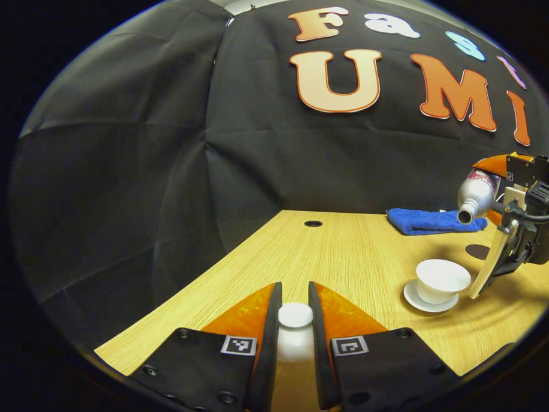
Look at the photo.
Question: Quick one: depth of the point at (238, 313)? (Unit: centimetres) Just the number.
Answer: 9.7

Question: What's the depth to the point at (204, 99)? (Unit: centimetres) Just the number.
Answer: 55.8

Question: the point at (407, 138) further than 30 centimetres from cam
Write 1 for yes and 0 for no.
Answer: 1

Question: What distance separates the point at (204, 99) from the point at (238, 313)? (Unit: centimetres) Just the number.
Answer: 72.0

Question: Find the distance between the point at (367, 175) and the camera. (Unit: centimetres) Just the number.
Answer: 58.3

